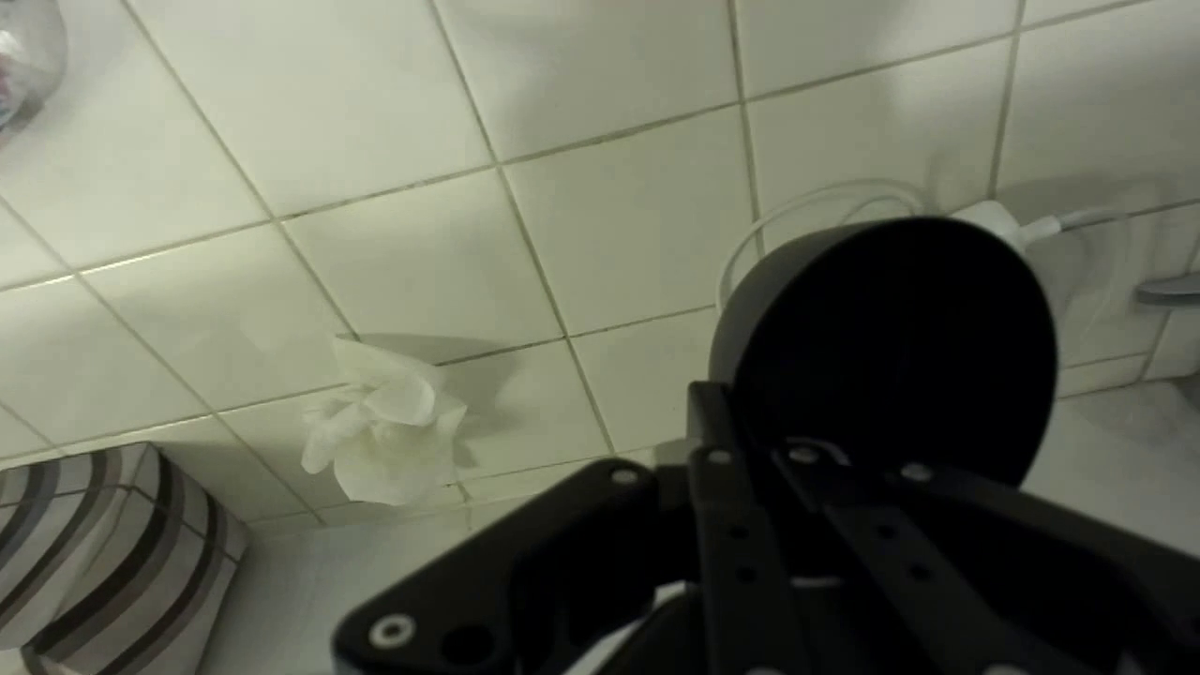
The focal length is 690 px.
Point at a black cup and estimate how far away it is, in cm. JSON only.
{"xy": [891, 348], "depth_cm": 20.5}
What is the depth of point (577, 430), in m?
0.45
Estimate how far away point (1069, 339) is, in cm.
41.2
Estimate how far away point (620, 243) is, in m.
0.34
